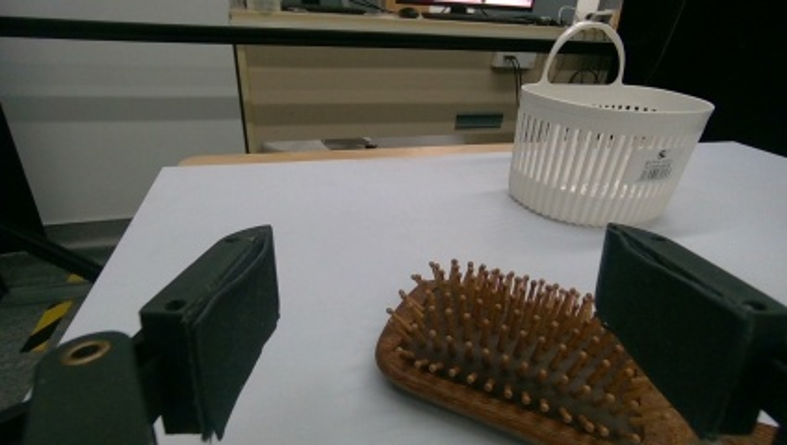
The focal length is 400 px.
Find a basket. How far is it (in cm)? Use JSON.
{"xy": [607, 136], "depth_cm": 30.2}
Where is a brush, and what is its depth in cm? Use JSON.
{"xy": [498, 347], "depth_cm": 17.5}
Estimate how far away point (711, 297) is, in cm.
7.0
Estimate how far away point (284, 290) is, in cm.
25.0
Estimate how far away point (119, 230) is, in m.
1.414
